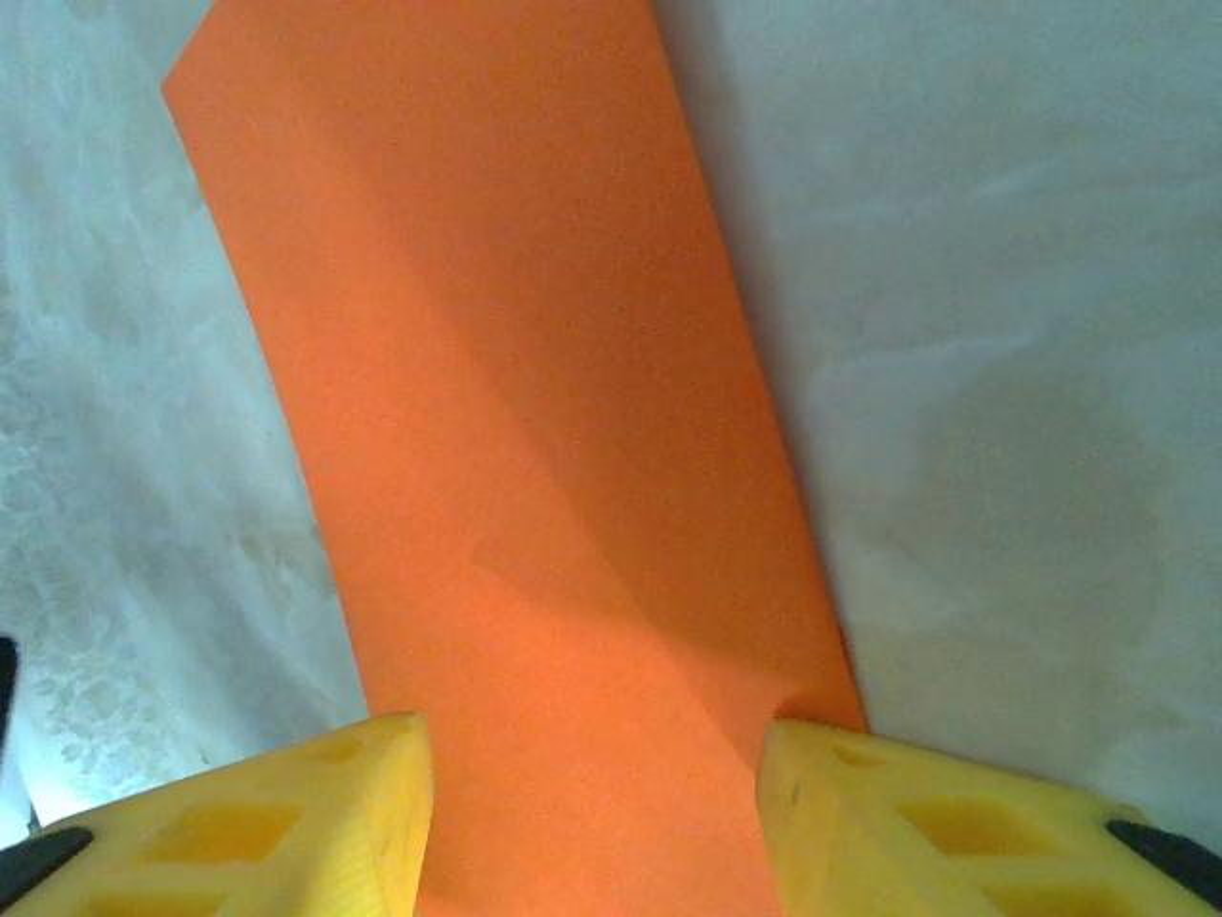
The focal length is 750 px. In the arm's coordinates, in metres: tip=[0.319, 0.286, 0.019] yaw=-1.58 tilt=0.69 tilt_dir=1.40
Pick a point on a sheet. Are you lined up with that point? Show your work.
Sheet: pixel (516, 421)
Going straight down, the gripper lands at: (663, 709)
Gap right in the image ≈ -0.025 m
Gap up in the image ≈ 0.036 m
Image right, in the arm's axes = (cos(yaw), sin(yaw)) = (cos(-1.58), sin(-1.58)) = (-0.009, -1.000)
Image up, in the arm's axes = (-sin(yaw), cos(yaw)) = (1.000, -0.009)
Move = gap right × image right + gap up × image up = -0.025 × (-0.009, -1.000) + 0.036 × (1.000, -0.009) = (0.036, 0.025) m
Goal = tip + move = (0.319, 0.286) + (0.036, 0.025) = (0.355, 0.311) m
Distance to move = √(0.036² + 0.025²) = 0.044 m
Lined up (within 0.02 m)? 0.044 ≥ 0.02, so no
